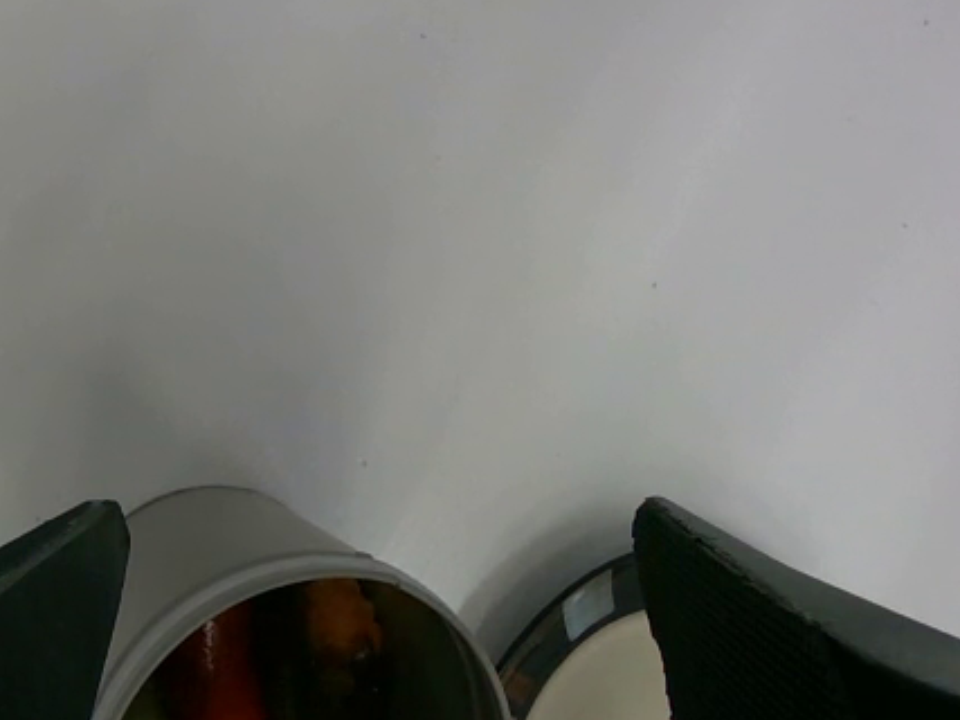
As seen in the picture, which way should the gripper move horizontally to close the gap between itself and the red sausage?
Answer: left
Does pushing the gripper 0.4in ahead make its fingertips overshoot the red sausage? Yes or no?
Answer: no
